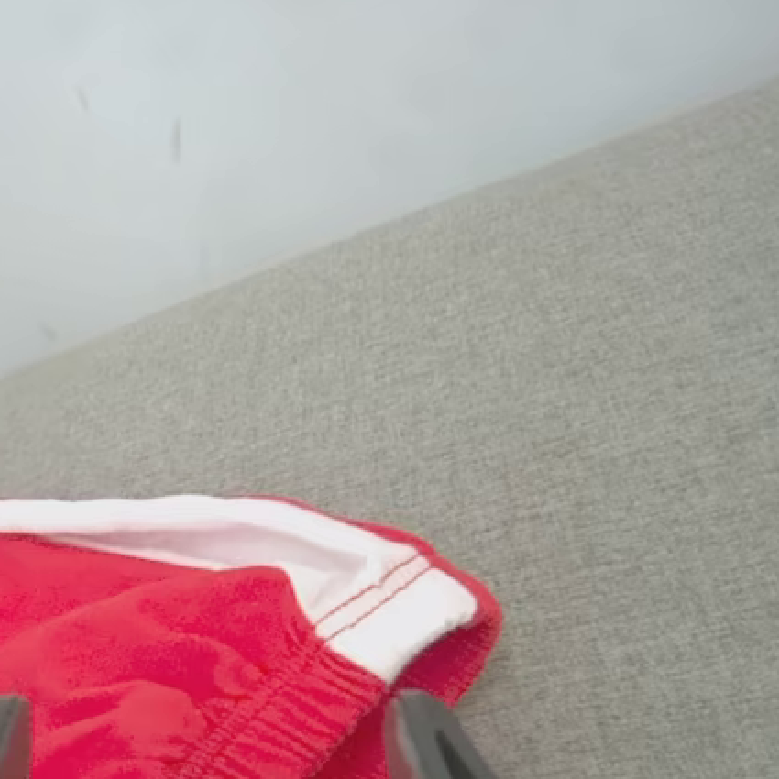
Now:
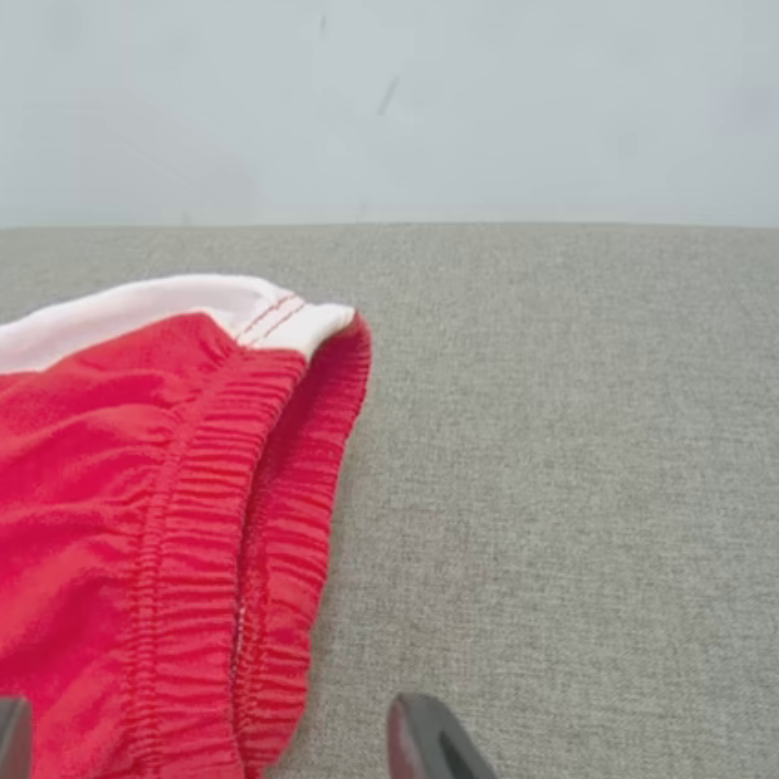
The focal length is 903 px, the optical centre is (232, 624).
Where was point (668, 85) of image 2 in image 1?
[453, 10]
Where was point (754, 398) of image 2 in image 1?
[554, 441]
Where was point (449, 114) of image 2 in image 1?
[244, 132]
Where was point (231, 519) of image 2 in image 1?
out of view
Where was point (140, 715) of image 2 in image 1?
out of view
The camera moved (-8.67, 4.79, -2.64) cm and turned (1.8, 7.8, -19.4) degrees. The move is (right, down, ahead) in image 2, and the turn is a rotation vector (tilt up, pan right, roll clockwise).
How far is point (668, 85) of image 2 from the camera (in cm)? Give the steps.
In image 1: (453, 10)
Lens distortion: too large to triangulate
Depth by eye ~ 41.9 cm
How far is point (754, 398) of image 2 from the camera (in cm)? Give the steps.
In image 1: (554, 441)
Lens distortion: small
Without the rotation = (554, 441) rotated by (-1.8, -7.8, 19.4) degrees = (457, 569)
Disparity in x = 457 - 754 = -297 px
Pixels from centre = 457 - 232 = 225 px
Depth = (focal length * move right - pixels from centre * move ahead) / disparity = (903 * (-8.67) - 225 * (-2.64)) / (-297) = (-7829.01 - (-594)) / (-297) = -7235.01 / (-297) = 24.4 cm
